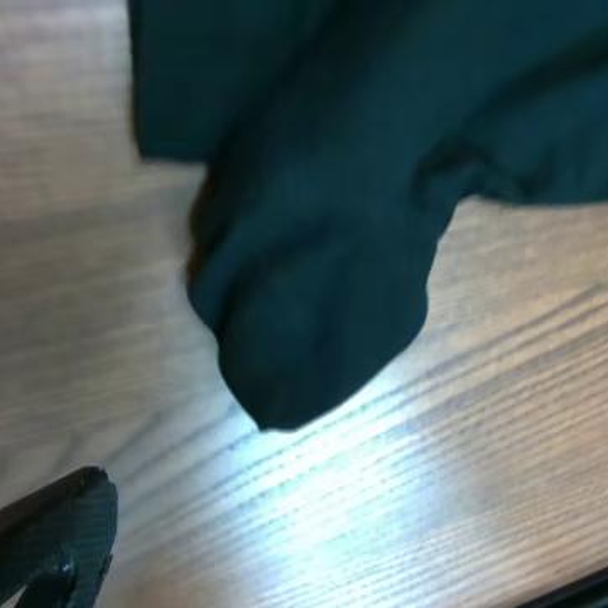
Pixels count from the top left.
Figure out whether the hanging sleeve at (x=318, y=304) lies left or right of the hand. left
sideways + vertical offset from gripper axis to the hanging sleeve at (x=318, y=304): left by 2.6 centimetres / down by 3.4 centimetres
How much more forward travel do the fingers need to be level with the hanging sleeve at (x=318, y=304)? ~14.6 centimetres
